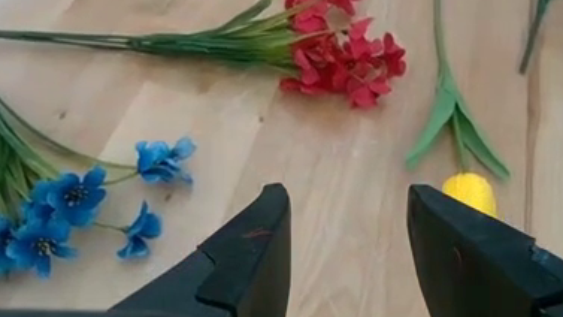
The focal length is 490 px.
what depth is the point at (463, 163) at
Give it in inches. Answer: I'd estimate 12.9 in.
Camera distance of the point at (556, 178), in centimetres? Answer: Roughly 33.0 cm from the viewpoint.
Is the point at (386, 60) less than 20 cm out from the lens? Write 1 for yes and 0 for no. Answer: 0
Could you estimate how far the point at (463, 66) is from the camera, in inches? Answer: Close to 15.0 in.
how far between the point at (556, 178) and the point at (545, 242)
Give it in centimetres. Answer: About 5.2 cm apart.
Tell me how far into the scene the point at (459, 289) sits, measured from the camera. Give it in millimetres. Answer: About 78 mm.
